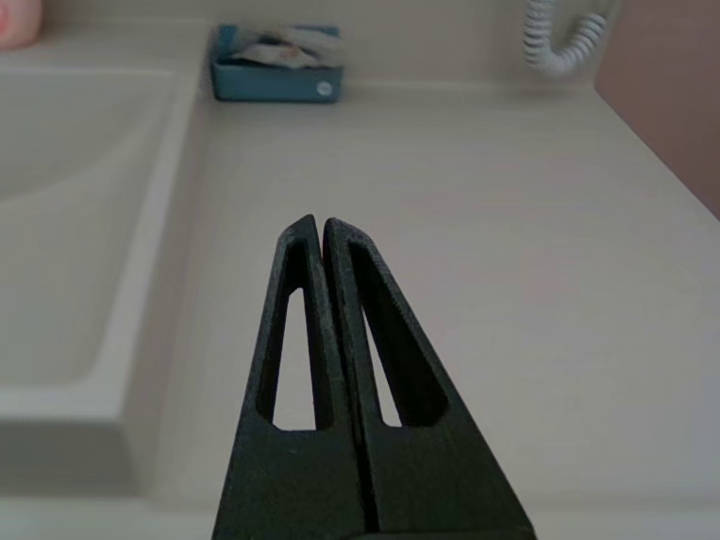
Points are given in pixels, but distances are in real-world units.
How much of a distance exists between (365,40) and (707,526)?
1.563 feet

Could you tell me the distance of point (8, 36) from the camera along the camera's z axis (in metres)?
0.472

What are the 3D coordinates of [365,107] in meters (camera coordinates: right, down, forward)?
(0.004, -0.154, 0.577)

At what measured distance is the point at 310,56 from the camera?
21.72 inches

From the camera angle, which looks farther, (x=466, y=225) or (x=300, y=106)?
(x=300, y=106)

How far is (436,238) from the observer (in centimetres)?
44.4

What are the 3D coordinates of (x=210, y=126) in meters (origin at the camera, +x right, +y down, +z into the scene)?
(-0.133, -0.127, 0.524)

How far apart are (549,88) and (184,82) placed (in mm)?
374

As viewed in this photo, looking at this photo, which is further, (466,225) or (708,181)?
(708,181)

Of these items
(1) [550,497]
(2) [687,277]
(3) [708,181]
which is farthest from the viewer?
(3) [708,181]

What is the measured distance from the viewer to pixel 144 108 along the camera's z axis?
481 millimetres

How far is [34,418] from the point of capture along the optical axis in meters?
0.237

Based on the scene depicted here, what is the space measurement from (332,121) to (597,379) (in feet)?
1.039

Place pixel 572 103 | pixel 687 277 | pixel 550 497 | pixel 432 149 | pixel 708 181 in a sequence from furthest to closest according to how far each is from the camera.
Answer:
pixel 708 181, pixel 572 103, pixel 432 149, pixel 687 277, pixel 550 497

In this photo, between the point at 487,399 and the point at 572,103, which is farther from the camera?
the point at 572,103

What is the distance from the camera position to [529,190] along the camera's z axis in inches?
19.69

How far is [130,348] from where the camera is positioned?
0.270 m

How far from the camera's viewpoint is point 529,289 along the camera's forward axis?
1.363ft

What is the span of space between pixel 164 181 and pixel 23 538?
212 mm

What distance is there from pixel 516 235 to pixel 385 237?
9.6cm

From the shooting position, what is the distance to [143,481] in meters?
0.274

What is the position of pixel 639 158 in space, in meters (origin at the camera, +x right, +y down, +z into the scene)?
(0.236, -0.096, 0.551)

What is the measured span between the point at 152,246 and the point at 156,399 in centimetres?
8.2
